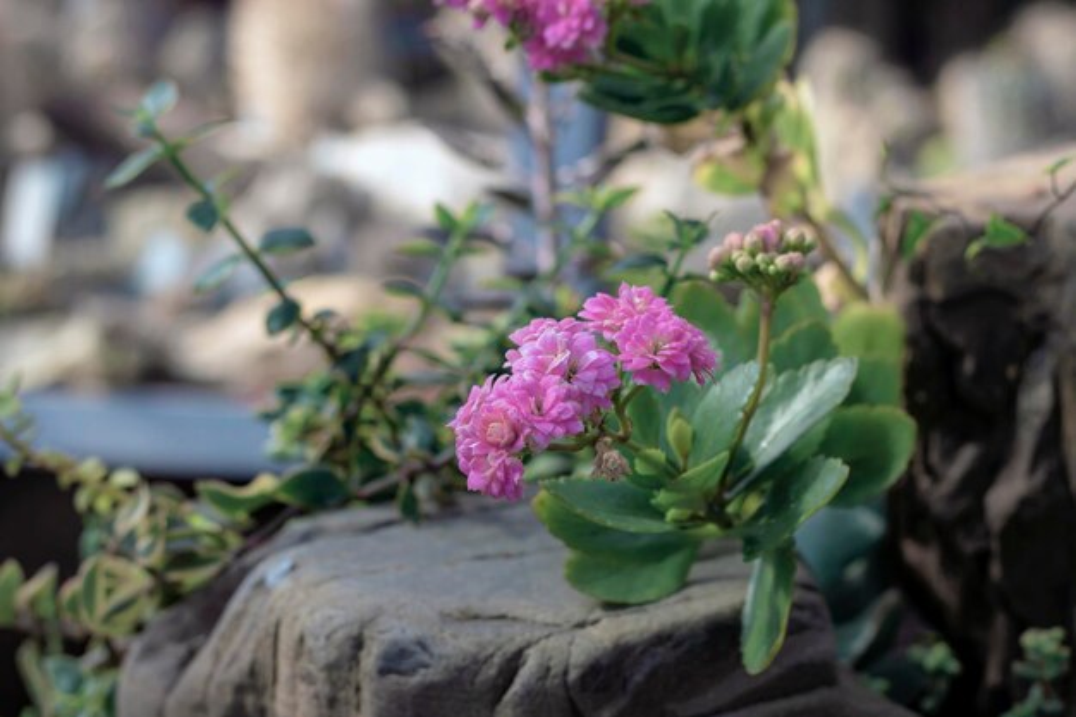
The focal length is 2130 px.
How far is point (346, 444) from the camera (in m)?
1.08
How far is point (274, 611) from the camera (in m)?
0.94
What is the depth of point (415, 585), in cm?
92.1
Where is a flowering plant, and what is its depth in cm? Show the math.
Pixel: (696, 425)
Edges: (470, 480), (896, 380)
Size in pixels = sqrt((896 - 470)**2 + (480 - 380)**2) = 438 px
Physical size ~ 18.0 cm
Depth = focal length * physical size / size in pixels = 2130 * 18.0 / 438 = 87.5 cm
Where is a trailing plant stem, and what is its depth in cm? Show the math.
Pixel: (243, 243)
Edges: (153, 129), (336, 360)
Size in pixels = sqrt((336 - 153)**2 + (360 - 129)**2) = 295 px
Physical size ~ 14.2 cm
Depth = focal length * physical size / size in pixels = 2130 * 14.2 / 295 = 102.5 cm
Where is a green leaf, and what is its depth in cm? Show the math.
Pixel: (617, 556)
Edges: (535, 511), (684, 582)
Size in pixels = sqrt((684 - 535)**2 + (582 - 511)**2) = 165 px
Physical size ~ 7.0 cm
Depth = focal length * physical size / size in pixels = 2130 * 7.0 / 165 = 90.4 cm
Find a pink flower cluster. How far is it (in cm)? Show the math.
Pixel: (573, 380)
Edges: (456, 453), (676, 315)
Size in pixels = sqrt((676 - 456)**2 + (453 - 315)**2) = 260 px
Physical size ~ 9.6 cm
Depth = focal length * physical size / size in pixels = 2130 * 9.6 / 260 = 78.6 cm
